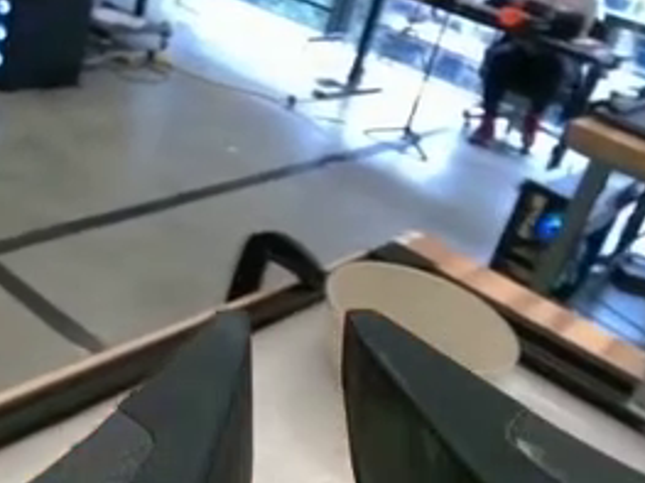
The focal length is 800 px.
**Depth estimate for point <427, 425>, please. Round it.**
7 centimeters

**How far is point <50, 251> from where the picture was taken? Round it.**
191 centimeters

**What's the range from the camera to point <347, 35>? Round it.**
388 centimeters

